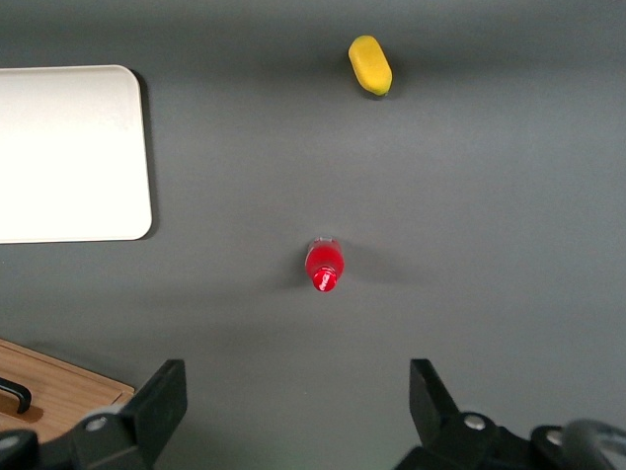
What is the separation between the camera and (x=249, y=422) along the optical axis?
66.3 cm

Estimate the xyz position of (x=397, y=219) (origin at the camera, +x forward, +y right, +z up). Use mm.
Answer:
(610, 135, 25)

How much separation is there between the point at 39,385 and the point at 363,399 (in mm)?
527

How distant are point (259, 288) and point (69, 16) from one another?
0.504 meters

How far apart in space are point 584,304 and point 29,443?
752mm

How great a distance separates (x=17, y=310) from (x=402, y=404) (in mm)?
674

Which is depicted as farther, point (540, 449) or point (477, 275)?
point (477, 275)

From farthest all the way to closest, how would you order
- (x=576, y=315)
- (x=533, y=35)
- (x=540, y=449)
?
(x=576, y=315) > (x=533, y=35) > (x=540, y=449)

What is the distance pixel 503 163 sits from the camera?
1.954 feet

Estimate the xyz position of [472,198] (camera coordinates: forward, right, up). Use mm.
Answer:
(604, 255, 58)

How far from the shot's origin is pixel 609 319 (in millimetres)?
631

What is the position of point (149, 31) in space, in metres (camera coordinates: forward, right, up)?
(0.572, -0.247, 0.308)

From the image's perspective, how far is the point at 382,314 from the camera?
0.633 meters

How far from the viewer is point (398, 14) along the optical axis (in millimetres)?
566

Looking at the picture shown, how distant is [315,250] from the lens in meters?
0.541

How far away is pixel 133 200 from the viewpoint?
1.993ft

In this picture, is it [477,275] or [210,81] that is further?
[477,275]

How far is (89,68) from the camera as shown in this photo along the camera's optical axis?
0.580 metres

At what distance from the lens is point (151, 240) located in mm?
618

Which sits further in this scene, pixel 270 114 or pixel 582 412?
pixel 582 412

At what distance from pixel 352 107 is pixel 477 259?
1.042ft

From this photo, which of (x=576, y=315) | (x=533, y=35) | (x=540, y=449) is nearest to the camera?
(x=540, y=449)

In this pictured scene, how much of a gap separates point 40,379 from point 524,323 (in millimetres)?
799
